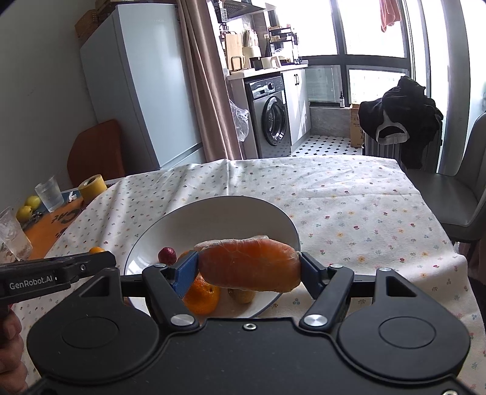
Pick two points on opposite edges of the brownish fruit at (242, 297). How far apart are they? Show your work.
True size ≈ 2.2 cm
Edge pixels: (230, 296), (254, 298)
Size in pixels = √((254 − 230)² + (298 − 296)²) = 24 px
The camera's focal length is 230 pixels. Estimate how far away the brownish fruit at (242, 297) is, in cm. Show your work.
Depth = focal length × true size ÷ size in pixels = 230 × 2.2 ÷ 24 = 21.1 cm
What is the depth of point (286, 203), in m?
0.35
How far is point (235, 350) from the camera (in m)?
0.05
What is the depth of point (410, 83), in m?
0.78
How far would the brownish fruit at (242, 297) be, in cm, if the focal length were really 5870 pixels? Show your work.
Depth = focal length × true size ÷ size in pixels = 5870 × 2.2 ÷ 24 = 538.1 cm
